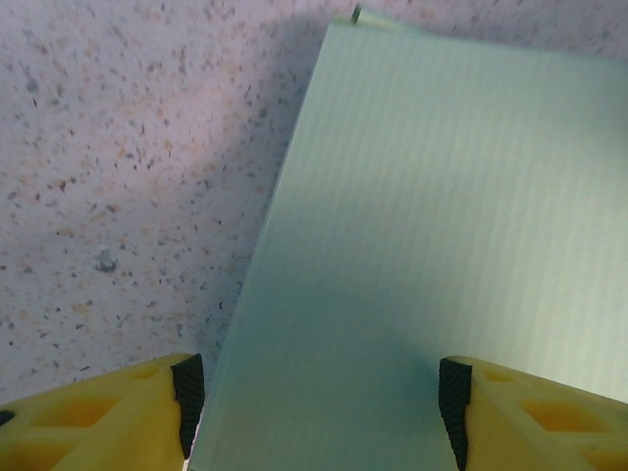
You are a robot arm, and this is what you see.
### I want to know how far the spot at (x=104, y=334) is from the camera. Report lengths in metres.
about 0.138 metres

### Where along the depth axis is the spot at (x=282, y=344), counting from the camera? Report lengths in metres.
about 0.104 metres

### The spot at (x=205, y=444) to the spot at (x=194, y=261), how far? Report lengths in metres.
about 0.067 metres

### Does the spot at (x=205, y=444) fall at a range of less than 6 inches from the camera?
yes

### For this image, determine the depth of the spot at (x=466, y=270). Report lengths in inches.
about 4.1 inches

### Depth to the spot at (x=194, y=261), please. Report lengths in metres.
about 0.145 metres

